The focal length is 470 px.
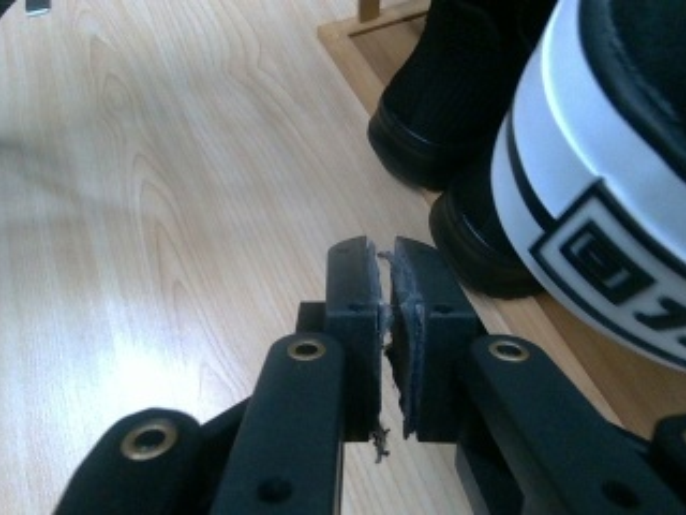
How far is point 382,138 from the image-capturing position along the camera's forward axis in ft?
1.01

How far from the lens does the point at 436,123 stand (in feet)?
0.92

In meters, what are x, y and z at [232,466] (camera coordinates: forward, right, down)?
(0.052, -0.013, 0.024)

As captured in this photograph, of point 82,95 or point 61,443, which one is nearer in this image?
point 61,443

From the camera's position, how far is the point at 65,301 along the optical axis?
0.964 feet

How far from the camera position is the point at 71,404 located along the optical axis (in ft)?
0.87

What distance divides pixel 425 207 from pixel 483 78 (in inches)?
3.94

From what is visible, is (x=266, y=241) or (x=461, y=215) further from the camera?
(x=266, y=241)

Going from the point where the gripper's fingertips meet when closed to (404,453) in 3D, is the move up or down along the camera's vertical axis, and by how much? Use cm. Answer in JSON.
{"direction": "down", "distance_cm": 10.0}

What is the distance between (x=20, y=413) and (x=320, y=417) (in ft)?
0.92

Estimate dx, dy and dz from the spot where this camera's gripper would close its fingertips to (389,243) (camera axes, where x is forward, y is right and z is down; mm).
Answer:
(203, 24, -16)

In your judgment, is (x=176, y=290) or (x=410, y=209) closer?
(x=176, y=290)

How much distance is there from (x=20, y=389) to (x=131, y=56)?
0.29 metres

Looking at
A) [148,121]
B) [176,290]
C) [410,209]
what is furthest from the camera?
[148,121]

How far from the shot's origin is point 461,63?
25.0cm

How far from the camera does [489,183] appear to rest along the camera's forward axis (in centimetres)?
25.6

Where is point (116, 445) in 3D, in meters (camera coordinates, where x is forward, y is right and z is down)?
(0.056, -0.028, 0.023)

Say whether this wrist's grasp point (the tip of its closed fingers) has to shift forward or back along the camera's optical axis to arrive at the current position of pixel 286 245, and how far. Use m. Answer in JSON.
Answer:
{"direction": "forward", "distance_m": 0.201}

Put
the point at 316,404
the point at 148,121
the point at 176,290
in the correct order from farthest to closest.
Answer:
the point at 148,121 > the point at 176,290 > the point at 316,404

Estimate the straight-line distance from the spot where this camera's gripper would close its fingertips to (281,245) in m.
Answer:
0.21

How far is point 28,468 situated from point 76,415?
0.03 meters

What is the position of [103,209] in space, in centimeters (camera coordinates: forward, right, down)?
(32.7, -17.0, -3.4)

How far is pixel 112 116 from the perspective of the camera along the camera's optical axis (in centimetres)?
36.9

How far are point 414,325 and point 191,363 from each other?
22.3 cm

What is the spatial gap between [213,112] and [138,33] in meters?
0.13

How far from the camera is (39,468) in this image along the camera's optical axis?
248 millimetres

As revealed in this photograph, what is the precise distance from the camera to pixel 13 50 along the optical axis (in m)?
0.41
